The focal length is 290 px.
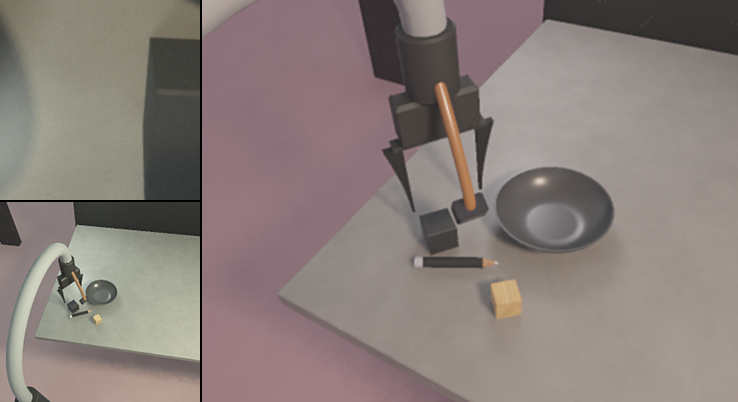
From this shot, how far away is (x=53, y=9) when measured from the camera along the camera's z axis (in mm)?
110

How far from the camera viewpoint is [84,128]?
0.138 m

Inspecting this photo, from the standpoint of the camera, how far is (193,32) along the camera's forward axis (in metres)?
0.107

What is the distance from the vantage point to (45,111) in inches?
5.32

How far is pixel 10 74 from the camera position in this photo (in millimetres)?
127

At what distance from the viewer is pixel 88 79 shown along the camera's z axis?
124 millimetres

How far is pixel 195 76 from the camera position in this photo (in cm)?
8.1

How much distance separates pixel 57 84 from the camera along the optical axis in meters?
0.127
